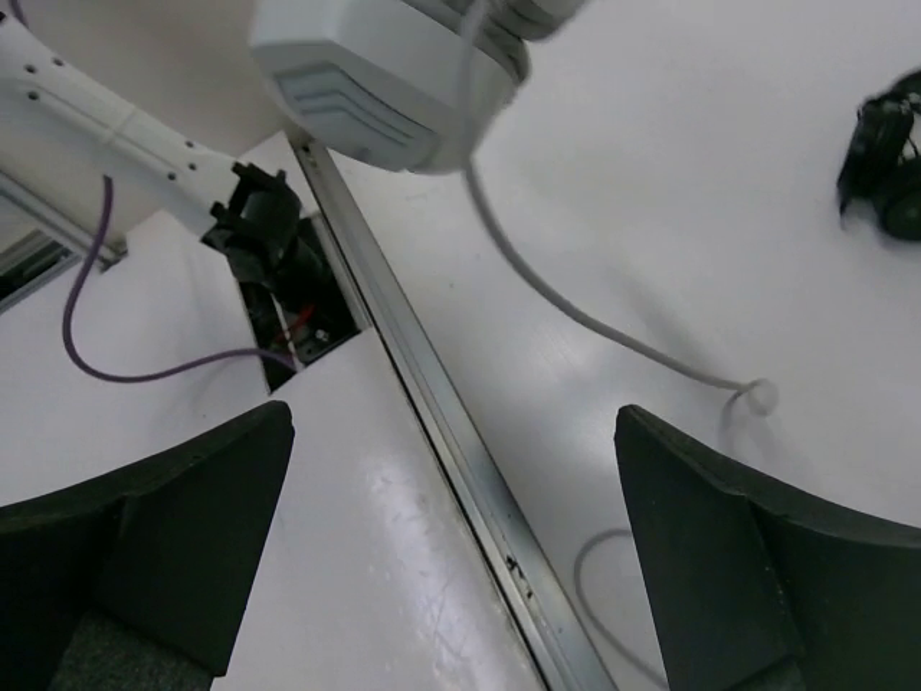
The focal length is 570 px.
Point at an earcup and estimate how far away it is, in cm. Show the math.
Pixel: (897, 197)
Opposite edges: (896, 169), (896, 236)
Size in pixels = 236 - 169 = 67 px
Real size ≈ 5.1 cm
Distance = focal length · real size / size in pixels = 570 · 5.1 / 67 = 43.4 cm
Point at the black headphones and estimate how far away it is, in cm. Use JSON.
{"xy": [881, 173], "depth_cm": 41.9}
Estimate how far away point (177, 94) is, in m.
0.70
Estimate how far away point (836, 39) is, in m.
0.55
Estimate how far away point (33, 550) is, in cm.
6.3
